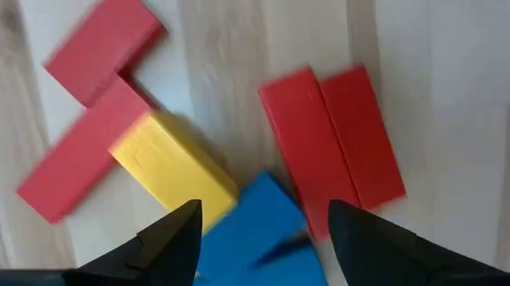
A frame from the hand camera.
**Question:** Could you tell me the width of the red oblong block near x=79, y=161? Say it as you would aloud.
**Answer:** Three centimetres

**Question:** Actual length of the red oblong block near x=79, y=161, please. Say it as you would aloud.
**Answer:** Nine centimetres

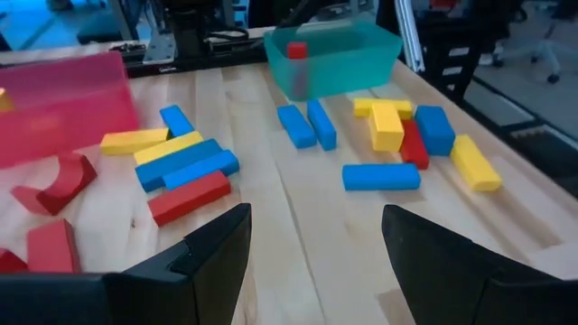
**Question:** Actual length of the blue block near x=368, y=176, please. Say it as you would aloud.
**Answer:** Eight centimetres

